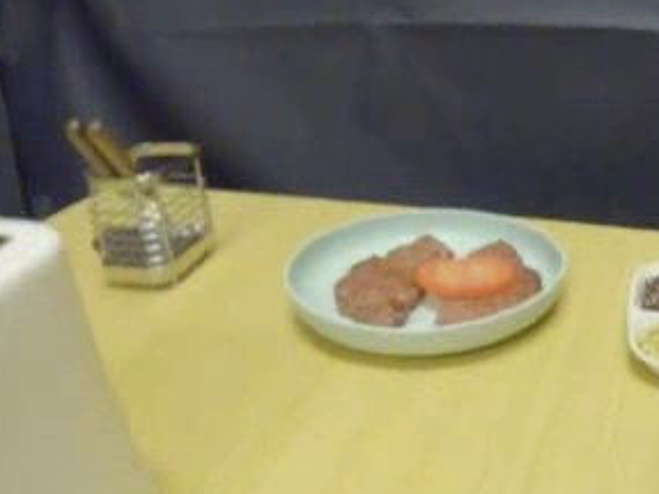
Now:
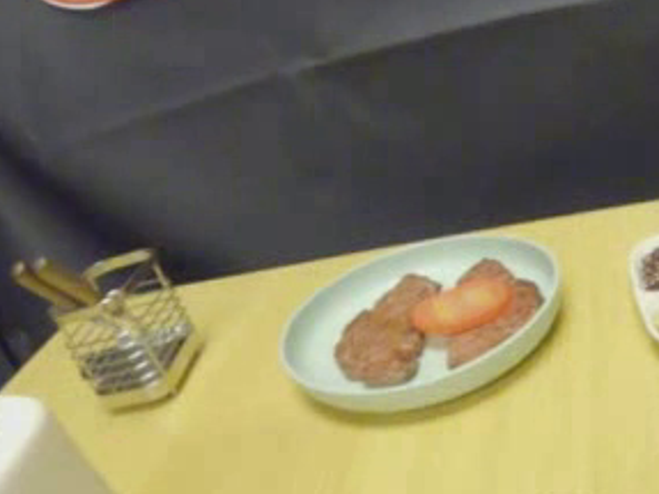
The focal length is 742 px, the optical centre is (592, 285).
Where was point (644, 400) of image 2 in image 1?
[603, 404]
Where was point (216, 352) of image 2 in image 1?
[227, 256]
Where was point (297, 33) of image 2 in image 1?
out of view
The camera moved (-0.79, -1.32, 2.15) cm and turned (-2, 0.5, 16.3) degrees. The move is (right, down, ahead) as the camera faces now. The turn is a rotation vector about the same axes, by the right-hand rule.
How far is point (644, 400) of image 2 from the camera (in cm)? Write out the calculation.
In image 1: (603, 404)
Lens distortion: too large to triangulate
Estimated depth ≈ 41.1 cm
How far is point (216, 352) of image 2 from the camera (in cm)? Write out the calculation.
In image 1: (227, 256)
Lens distortion: too large to triangulate
Estimated depth ≈ 55.1 cm
